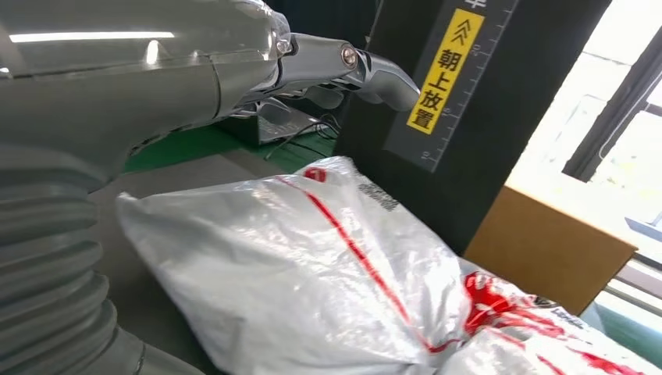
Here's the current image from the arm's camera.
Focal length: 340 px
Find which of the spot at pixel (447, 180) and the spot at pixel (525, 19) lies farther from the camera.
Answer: the spot at pixel (447, 180)
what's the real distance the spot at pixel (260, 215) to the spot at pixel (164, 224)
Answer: 4.6 centimeters
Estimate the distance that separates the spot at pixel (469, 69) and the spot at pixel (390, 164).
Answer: 9.6 centimeters
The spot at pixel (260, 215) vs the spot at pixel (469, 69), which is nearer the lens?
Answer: the spot at pixel (260, 215)
